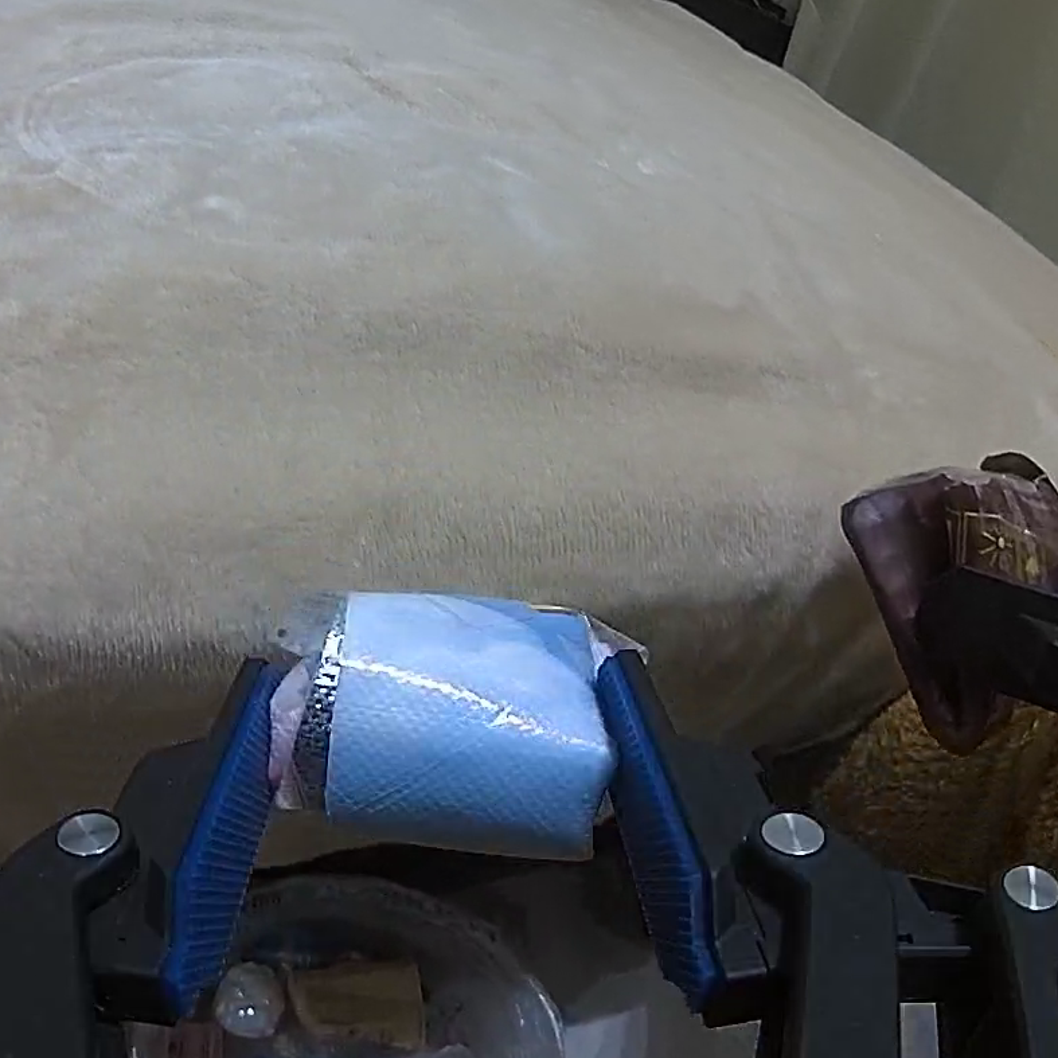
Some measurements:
the light blue tissue pack breadth: 37 mm
the light blue tissue pack camera depth: 105 mm
